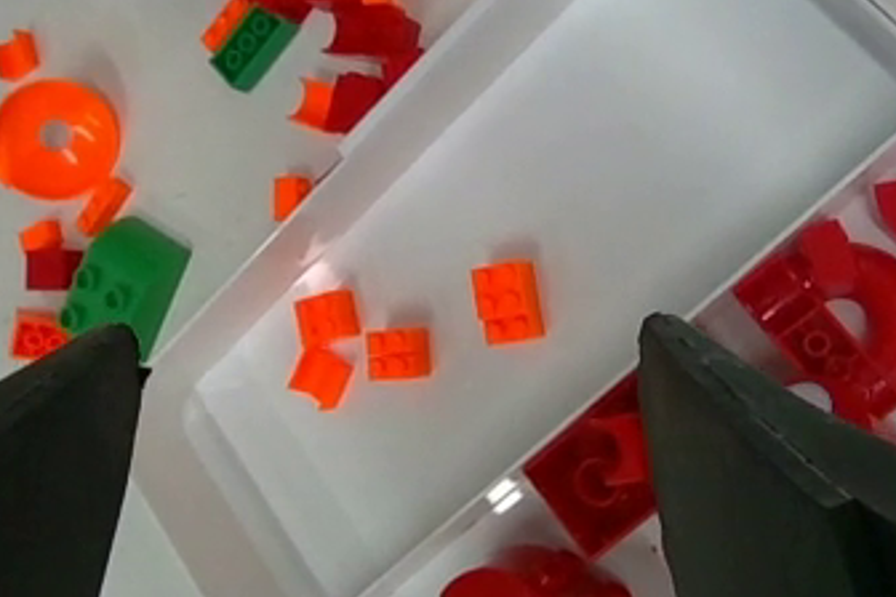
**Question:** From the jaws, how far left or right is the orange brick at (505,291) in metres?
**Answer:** 0.030m to the right

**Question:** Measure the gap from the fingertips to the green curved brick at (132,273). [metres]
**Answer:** ~0.253m

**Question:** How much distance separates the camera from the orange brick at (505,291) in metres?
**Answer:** ~0.318m

